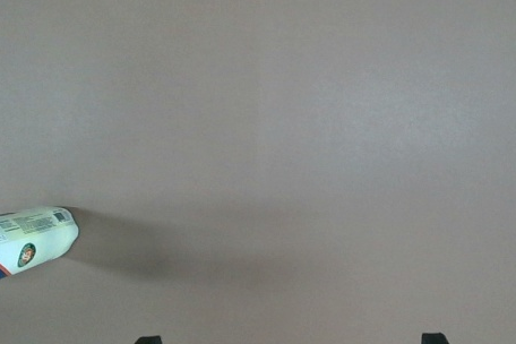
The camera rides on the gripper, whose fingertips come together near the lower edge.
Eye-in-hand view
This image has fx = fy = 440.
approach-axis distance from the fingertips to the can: 292 millimetres
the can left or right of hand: left
